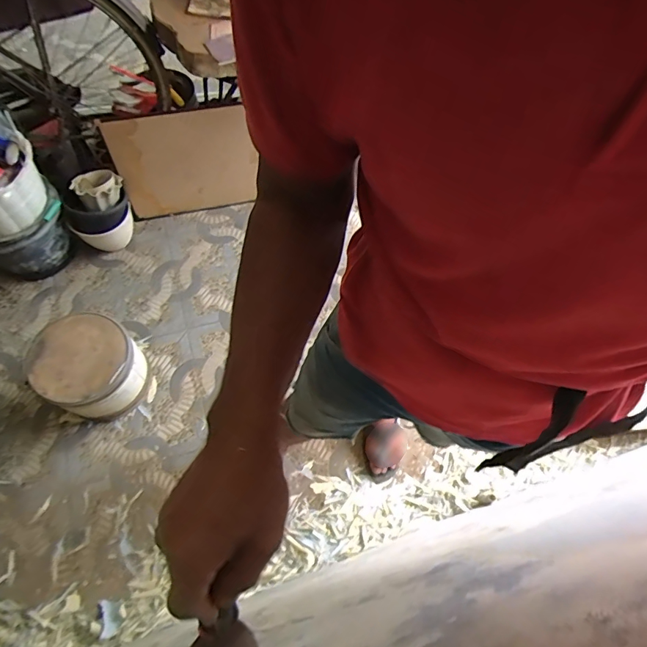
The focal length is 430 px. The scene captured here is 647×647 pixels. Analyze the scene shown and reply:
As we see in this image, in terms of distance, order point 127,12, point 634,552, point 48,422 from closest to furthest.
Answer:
point 634,552, point 127,12, point 48,422

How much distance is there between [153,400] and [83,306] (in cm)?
41.9

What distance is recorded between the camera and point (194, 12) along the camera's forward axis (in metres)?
1.16

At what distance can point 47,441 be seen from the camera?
48.40 inches

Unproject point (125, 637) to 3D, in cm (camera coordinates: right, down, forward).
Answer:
(-48.2, 76.3, 103.8)

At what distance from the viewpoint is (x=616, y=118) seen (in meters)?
0.16

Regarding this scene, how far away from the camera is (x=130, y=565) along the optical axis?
112.4cm

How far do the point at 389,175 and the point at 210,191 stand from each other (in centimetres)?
140.9

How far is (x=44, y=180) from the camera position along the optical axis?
4.317 feet

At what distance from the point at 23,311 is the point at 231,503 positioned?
4.834 feet

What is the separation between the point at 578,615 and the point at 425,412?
0.763ft

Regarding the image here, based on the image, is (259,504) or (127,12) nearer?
(259,504)

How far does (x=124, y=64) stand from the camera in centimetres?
160.1

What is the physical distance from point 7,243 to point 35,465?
65.3cm

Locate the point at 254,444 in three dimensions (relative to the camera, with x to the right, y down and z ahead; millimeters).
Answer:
(-48, 85, 300)

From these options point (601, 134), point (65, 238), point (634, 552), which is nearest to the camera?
point (601, 134)

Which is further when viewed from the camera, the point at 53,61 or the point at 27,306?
the point at 27,306

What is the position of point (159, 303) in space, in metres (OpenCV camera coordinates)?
(-0.550, -0.068, 1.435)

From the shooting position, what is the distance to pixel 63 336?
1.10 meters

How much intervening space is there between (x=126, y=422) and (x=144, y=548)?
349 millimetres

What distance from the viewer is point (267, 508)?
0.29 metres

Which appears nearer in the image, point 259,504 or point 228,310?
point 259,504

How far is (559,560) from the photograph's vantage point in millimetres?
414
